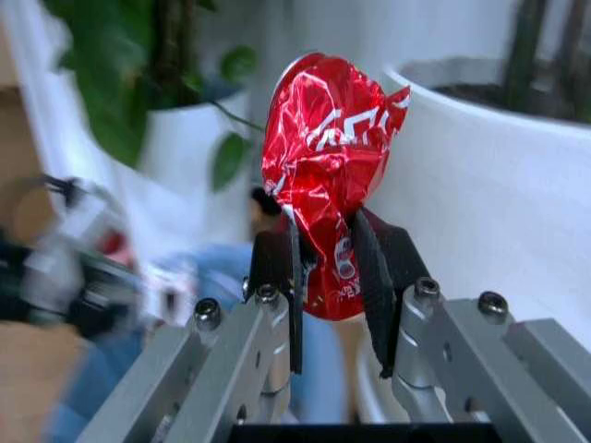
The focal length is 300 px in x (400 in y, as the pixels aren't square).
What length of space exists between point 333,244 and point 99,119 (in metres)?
0.563

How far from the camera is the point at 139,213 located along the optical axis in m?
0.764

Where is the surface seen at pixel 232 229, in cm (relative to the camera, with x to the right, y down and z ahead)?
(-15.9, 0.8, 79.9)

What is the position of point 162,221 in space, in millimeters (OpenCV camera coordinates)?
(-317, -6, 735)

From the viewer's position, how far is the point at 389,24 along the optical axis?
2.575 ft

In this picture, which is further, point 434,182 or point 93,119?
point 93,119

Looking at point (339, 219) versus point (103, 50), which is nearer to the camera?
point (339, 219)

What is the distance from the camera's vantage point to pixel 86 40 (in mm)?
486

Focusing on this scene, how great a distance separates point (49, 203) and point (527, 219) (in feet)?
4.350

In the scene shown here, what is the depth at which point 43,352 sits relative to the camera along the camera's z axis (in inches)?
29.50

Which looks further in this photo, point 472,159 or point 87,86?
point 87,86

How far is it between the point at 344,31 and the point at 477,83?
0.447 metres

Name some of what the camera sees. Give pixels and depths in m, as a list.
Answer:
- crumpled red wrapper (325, 174): 0.127 m

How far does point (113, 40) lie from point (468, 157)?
1.699ft

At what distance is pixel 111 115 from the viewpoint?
52.7 cm

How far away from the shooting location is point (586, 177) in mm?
226

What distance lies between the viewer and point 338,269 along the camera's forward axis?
0.137 m

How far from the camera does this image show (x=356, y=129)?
128mm
